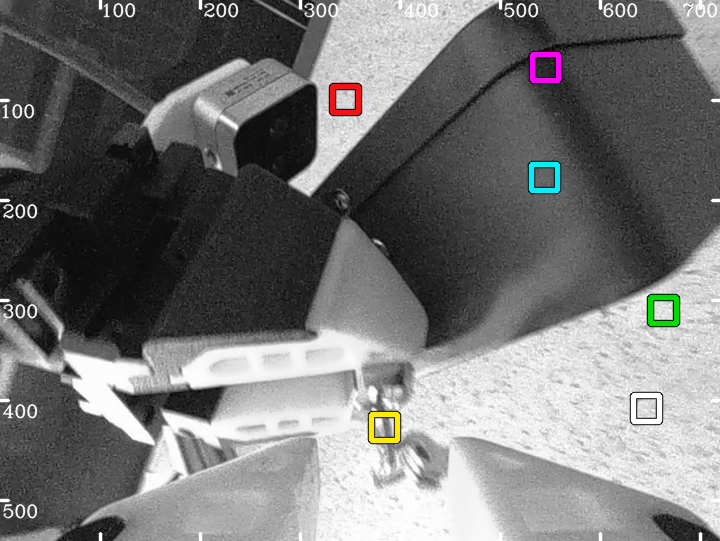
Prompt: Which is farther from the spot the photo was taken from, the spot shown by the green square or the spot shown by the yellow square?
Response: The farther one is the spot shown by the green square.

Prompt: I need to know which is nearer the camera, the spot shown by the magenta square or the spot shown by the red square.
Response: The closer one is the spot shown by the magenta square.

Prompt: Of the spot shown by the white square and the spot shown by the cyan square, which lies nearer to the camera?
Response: Closer: the spot shown by the cyan square

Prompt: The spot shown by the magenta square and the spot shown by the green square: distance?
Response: I get 15.5 cm.

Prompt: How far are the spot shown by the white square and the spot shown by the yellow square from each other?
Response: 13.6 cm or so.

